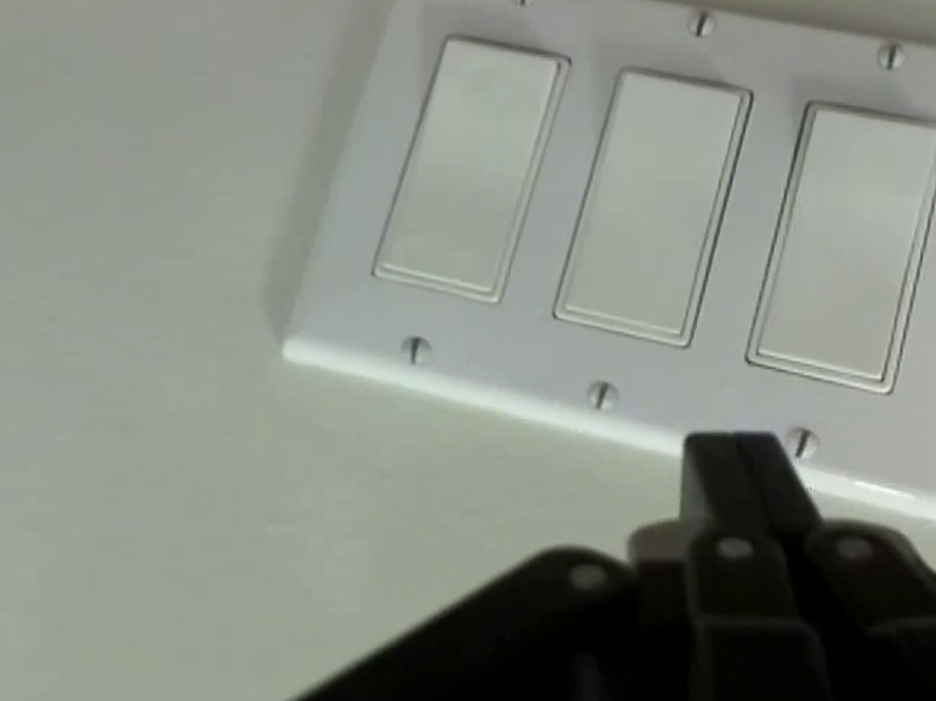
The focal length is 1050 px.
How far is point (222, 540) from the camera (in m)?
0.254
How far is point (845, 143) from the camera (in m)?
0.254
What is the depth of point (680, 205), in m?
0.256
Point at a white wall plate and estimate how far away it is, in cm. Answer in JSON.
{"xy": [666, 225], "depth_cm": 25.5}
